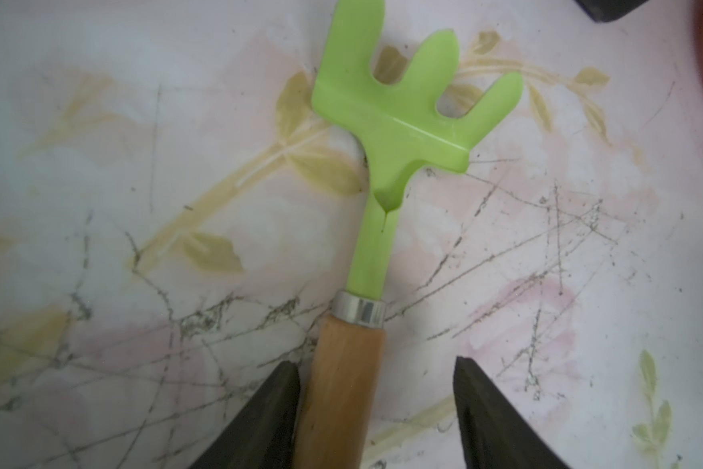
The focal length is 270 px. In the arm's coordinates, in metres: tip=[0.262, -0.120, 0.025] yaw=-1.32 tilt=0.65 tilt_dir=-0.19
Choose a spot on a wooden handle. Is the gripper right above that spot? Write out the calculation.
Wooden handle: pixel (346, 388)
Spot straight below the gripper: (376, 374)
Offset right in the picture ≈ -0.013 m
Offset up in the picture ≈ 0.001 m
Picture right, in the arm's axes = (cos(yaw), sin(yaw)) = (cos(-1.32), sin(-1.32)) = (0.248, -0.969)
Picture up, in the arm's axes = (-sin(yaw), cos(yaw)) = (0.969, 0.248)
Move = offset right * picture right + offset up * picture up = -0.013 * (0.248, -0.969) + 0.001 * (0.969, 0.248) = (-0.002, 0.013) m
Goal = tip + move = (0.262, -0.120) + (-0.002, 0.013) = (0.260, -0.107) m
Distance to move = sqrt((-0.002)^2 + 0.013^2) = 0.013 m
Lined up (within 0.02 m)? 0.013 < 0.02, so yes
